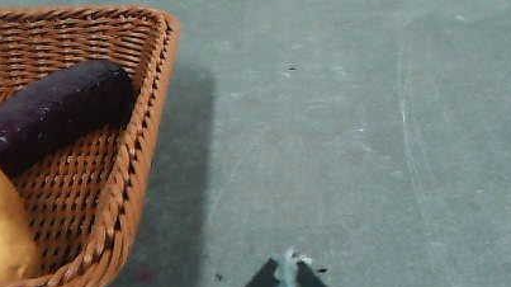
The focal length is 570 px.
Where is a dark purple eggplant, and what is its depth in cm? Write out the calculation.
Position in the image: (88, 95)
Endpoints: (34, 83), (64, 145)
Apparent size = √((64 - 34)² + (145 - 83)²) = 69 px
True size ≈ 4.1 cm
Depth = focal length × true size / apparent size = 570 × 4.1 / 69 = 33.9 cm
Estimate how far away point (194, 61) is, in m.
0.497
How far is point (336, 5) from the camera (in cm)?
62.1
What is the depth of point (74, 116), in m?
0.344
